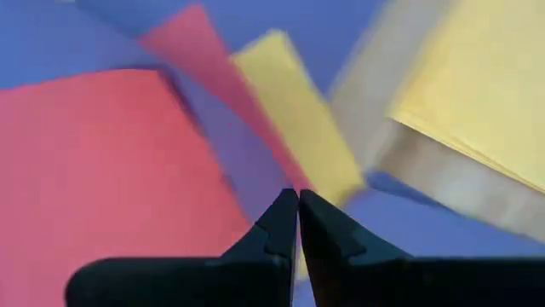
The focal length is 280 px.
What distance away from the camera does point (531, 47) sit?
24.2 centimetres

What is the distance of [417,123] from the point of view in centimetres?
25.8

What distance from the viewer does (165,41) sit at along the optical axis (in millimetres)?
235

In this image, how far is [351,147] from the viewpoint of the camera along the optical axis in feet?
0.868

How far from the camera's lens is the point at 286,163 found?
26.6 cm

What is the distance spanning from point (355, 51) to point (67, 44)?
0.241 metres

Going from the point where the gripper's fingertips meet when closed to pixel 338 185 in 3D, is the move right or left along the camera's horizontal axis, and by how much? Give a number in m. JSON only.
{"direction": "right", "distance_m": 0.053}

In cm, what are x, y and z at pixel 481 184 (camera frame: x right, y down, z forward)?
(21.0, 2.9, 27.7)

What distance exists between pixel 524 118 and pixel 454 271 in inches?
12.31

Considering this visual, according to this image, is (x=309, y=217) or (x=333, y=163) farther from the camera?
(x=333, y=163)

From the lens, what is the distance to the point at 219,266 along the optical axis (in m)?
0.034

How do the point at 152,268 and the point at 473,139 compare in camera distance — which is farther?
the point at 473,139

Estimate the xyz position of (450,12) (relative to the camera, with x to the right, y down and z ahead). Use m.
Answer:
(0.152, -0.124, 0.235)

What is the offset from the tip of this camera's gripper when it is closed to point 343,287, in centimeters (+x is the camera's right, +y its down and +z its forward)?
(0.5, 0.9, -5.1)

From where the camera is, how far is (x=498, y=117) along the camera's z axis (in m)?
0.258

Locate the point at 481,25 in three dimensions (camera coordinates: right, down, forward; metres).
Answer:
(0.180, -0.114, 0.237)

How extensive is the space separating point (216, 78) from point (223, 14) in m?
0.052

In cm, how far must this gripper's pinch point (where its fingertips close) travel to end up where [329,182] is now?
16.9

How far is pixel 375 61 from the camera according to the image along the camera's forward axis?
24.5cm

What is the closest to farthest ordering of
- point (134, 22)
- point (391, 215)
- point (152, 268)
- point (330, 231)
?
point (152, 268) < point (330, 231) < point (134, 22) < point (391, 215)

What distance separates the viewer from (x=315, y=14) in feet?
0.765

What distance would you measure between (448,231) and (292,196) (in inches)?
10.47

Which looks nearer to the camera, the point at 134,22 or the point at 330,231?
the point at 330,231

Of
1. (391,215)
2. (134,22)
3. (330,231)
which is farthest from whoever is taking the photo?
(391,215)

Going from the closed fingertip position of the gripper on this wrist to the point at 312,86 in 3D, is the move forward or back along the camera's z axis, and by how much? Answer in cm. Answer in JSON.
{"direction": "forward", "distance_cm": 13.9}

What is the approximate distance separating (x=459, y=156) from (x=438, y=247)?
10.0 centimetres

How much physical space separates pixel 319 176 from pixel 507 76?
7.60 inches
